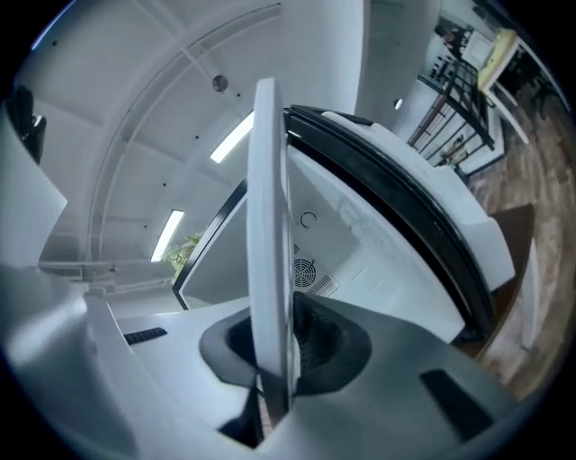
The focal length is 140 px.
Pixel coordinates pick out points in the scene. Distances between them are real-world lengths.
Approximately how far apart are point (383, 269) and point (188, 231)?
413.8cm

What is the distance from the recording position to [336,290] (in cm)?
34.4

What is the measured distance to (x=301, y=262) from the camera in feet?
1.200

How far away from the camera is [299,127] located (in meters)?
0.147

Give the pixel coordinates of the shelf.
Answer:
(457,114)

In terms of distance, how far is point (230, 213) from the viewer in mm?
204

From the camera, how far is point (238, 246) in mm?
270

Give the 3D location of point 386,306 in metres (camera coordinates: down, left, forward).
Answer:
(0.223, -0.269, 0.293)

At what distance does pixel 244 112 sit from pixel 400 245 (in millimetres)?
3092

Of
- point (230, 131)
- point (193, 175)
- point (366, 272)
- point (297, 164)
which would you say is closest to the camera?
point (297, 164)

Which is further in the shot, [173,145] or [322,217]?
[173,145]

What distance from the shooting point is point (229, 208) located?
0.205m

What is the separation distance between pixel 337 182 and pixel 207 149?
114.27 inches

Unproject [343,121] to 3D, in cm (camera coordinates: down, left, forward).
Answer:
(-12.8, -6.7, 13.5)

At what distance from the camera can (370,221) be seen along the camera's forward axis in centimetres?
16.7

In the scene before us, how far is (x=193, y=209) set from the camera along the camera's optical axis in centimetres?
287.0

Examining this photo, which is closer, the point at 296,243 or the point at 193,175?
the point at 296,243

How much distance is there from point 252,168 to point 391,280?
41.8 cm
